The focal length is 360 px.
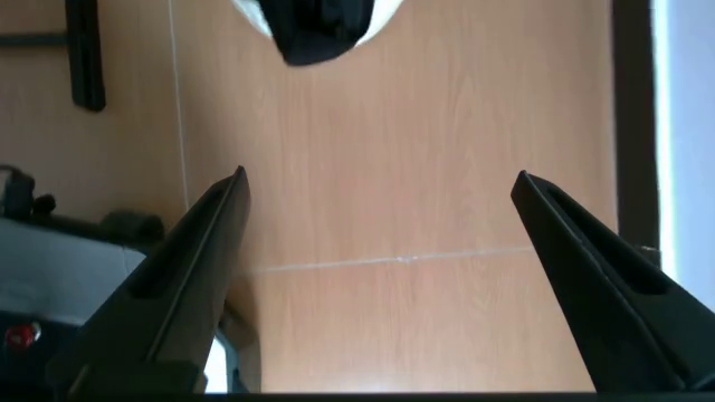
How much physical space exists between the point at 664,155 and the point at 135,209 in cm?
96.3

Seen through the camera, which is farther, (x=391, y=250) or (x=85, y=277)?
(x=391, y=250)

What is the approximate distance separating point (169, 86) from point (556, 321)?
885 millimetres

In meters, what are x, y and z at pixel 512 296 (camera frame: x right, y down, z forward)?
(0.313, 0.189, 0.721)

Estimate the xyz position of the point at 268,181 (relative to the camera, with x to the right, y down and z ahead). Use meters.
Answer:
(-0.165, -0.040, 0.688)

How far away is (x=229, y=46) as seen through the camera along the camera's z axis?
2.208ft

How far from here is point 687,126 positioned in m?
0.586

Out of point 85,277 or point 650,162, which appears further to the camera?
point 650,162

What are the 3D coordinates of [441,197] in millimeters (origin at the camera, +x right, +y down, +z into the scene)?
(167, -10, 704)

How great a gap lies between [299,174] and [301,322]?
286 millimetres

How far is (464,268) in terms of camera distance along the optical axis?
28.10 inches

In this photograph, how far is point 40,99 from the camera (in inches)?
26.06

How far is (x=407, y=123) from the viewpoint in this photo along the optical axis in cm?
69.4

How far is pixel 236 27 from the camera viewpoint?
2.205 feet

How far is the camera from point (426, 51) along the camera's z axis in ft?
2.261

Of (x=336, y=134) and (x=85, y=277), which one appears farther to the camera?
(x=336, y=134)

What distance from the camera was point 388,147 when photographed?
27.32 inches

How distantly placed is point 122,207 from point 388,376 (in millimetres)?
609

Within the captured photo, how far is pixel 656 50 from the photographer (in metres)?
0.622

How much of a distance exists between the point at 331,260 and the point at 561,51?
1.995 ft

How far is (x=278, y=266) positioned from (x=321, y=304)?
0.111 m
